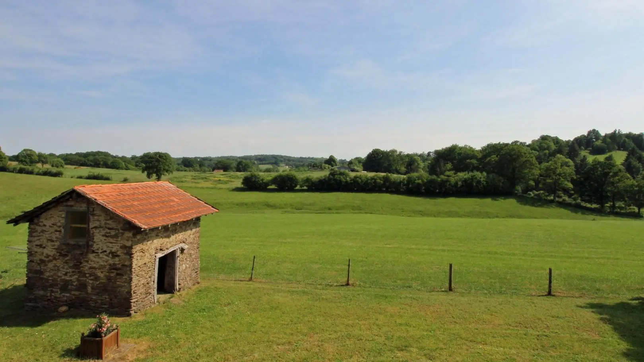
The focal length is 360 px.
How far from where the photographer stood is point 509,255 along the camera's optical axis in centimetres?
2972

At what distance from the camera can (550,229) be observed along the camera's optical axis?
4288cm

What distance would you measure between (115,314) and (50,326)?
2137 millimetres

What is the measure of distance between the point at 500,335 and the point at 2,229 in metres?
46.6

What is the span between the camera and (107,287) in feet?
48.1

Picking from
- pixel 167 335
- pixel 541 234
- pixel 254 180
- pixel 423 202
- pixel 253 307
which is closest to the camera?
pixel 167 335

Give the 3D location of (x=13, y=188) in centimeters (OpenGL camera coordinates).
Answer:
(-5186, -134, -5988)

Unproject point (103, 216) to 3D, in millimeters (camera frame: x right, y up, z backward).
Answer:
(-8970, -1469, -14633)

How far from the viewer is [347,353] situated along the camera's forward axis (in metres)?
11.6

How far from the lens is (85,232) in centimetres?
1512

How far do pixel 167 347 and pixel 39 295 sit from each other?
7.54 meters

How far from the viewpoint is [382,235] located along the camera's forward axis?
38219 mm

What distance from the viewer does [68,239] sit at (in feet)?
49.2

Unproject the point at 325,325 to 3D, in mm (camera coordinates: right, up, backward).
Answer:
(149, -5701, -14078)

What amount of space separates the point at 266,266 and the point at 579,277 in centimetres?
2025

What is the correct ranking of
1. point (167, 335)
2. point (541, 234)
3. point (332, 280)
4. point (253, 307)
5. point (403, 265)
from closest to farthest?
point (167, 335) < point (253, 307) < point (332, 280) < point (403, 265) < point (541, 234)

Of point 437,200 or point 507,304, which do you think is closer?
point 507,304

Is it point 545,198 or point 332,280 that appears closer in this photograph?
point 332,280

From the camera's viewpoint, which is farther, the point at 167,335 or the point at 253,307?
the point at 253,307

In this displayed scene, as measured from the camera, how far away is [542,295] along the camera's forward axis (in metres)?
19.1

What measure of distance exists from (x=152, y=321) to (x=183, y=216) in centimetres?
500

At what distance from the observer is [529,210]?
6353 cm

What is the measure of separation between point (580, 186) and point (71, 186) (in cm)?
10388
